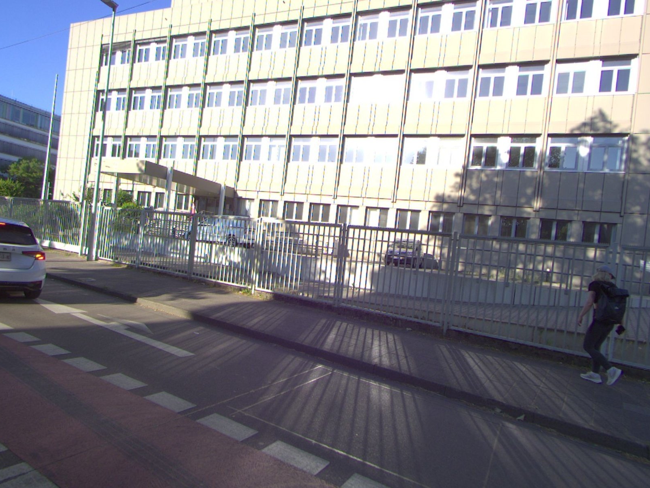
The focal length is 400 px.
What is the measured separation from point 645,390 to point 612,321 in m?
1.18

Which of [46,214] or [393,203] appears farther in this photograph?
[393,203]

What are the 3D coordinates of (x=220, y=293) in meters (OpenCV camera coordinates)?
(-2.72, 1.23, 10.43)

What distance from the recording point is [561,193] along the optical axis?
25.7 m

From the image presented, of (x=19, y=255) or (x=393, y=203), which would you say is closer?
(x=19, y=255)

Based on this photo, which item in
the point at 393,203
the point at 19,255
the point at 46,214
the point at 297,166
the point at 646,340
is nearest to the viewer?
the point at 19,255

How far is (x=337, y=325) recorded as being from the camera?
782 cm

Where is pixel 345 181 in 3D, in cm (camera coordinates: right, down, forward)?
(159, -461, 3130)

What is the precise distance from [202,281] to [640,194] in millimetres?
25860

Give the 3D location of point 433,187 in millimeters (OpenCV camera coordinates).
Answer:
(7725, -3882, 28728)

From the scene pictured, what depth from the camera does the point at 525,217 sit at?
2654 cm

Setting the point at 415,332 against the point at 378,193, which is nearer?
the point at 415,332

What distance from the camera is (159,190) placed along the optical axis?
38.4 metres

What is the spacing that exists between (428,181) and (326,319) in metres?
22.6

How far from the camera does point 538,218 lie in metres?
26.0

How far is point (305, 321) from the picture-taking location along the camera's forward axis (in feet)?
26.2

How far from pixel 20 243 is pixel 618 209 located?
1138 inches

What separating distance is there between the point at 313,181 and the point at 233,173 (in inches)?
308

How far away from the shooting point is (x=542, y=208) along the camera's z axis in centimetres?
2593

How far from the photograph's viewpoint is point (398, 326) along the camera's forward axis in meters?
8.25

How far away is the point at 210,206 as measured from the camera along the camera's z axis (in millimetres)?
39253

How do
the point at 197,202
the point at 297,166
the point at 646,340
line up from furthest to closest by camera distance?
the point at 197,202 → the point at 297,166 → the point at 646,340

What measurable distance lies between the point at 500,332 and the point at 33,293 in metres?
8.28
